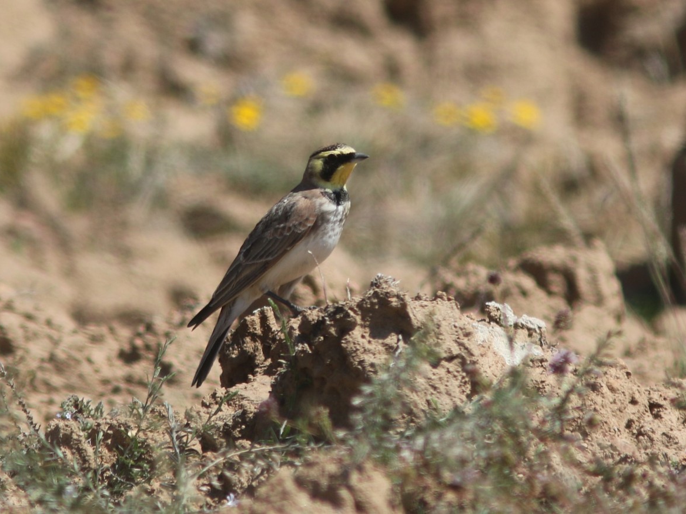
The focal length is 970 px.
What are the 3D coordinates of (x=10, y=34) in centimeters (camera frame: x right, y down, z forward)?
(-441, -296, 1291)

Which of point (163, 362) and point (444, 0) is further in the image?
point (444, 0)

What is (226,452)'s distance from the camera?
3.43m

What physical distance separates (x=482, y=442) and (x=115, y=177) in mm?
7667

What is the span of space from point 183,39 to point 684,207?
686 centimetres

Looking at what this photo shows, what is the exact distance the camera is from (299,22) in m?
12.7

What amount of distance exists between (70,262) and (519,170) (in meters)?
4.97

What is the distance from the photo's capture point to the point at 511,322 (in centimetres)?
406

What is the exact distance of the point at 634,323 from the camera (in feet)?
22.3

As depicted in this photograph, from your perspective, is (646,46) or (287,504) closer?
(287,504)

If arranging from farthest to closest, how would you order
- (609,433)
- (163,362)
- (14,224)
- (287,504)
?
(14,224), (163,362), (609,433), (287,504)

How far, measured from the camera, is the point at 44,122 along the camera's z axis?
10722mm

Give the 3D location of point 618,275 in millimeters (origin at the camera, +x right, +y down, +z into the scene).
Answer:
(2510, 171, 8855)

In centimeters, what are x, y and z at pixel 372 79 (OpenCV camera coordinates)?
(38, -227, 1241)

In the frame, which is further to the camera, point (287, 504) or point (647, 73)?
point (647, 73)

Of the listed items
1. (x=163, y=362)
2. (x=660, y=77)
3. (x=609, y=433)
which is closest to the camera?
(x=609, y=433)

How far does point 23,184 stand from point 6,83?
3.13 metres

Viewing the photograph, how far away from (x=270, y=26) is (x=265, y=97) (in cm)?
145

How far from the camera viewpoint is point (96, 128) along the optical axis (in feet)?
35.7

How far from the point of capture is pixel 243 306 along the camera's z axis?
5.93m

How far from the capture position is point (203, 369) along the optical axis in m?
5.24

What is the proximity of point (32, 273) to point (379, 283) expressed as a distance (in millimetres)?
4942

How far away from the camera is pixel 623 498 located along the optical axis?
322cm
